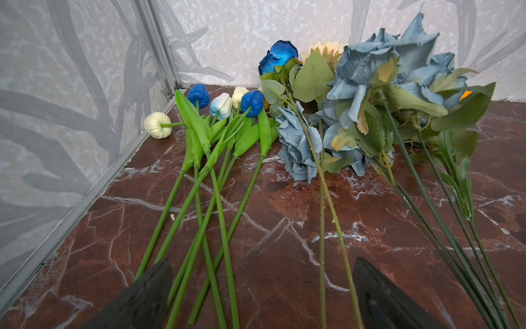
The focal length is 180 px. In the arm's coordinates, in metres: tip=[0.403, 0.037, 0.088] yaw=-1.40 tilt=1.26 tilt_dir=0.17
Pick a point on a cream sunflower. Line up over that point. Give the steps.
Cream sunflower: pixel (324, 51)
Where the gripper would land: (262, 305)
Gap right in the picture ≈ 0.116 m
Gap up in the picture ≈ 0.329 m
Picture right, in the arm's axes = (cos(yaw), sin(yaw)) = (cos(-1.40), sin(-1.40)) = (0.170, -0.985)
Picture up, in the arm's axes = (-sin(yaw), cos(yaw)) = (0.985, 0.170)
Move = gap right × picture right + gap up × picture up = 0.116 × (0.170, -0.985) + 0.329 × (0.985, 0.170) = (0.344, -0.058) m
Target = tip + move = (0.403, 0.037) + (0.344, -0.058) = (0.747, -0.021) m
Length of the move = √(0.344² + (-0.058)²) = 0.349 m
Lined up before moving (within 0.02 m)? 0.349 ≥ 0.02, so no
